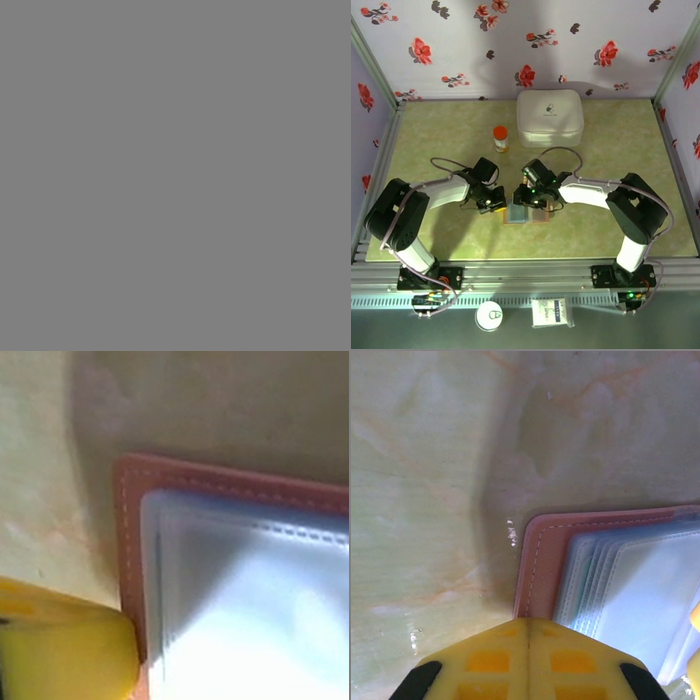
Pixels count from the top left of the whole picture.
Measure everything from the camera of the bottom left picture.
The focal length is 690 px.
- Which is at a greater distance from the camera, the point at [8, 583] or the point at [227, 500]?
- The point at [8, 583]
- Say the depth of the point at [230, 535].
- 111mm
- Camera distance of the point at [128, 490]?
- 140mm
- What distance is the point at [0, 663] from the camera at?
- 111mm
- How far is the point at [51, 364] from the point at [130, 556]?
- 44mm
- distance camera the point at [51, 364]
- 146mm
